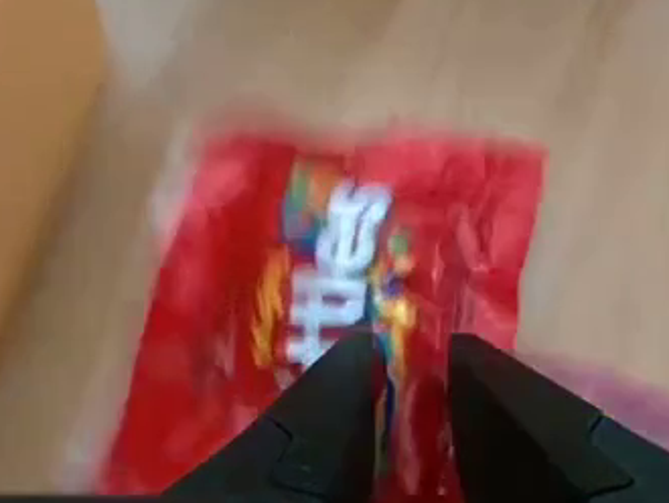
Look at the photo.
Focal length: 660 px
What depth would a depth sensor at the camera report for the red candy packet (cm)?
12.2 centimeters.
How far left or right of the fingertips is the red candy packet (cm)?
Left: 1.4 centimeters.
